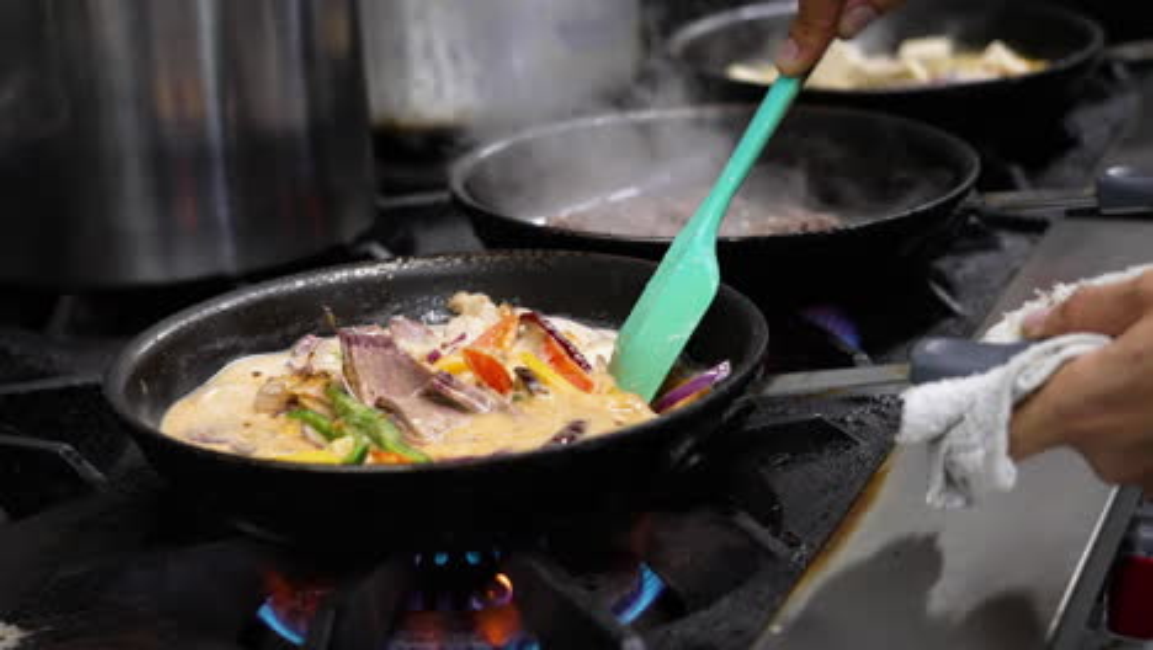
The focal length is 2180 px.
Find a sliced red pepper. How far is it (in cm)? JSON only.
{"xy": [558, 338], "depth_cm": 98.9}
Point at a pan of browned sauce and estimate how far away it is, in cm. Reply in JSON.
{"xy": [777, 210], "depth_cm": 128.2}
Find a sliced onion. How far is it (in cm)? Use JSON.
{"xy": [693, 387], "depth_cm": 95.8}
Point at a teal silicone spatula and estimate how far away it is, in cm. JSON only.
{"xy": [691, 264], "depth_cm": 99.8}
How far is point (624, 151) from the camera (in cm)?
132.4
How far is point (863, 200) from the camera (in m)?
1.296
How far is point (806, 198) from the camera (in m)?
1.316
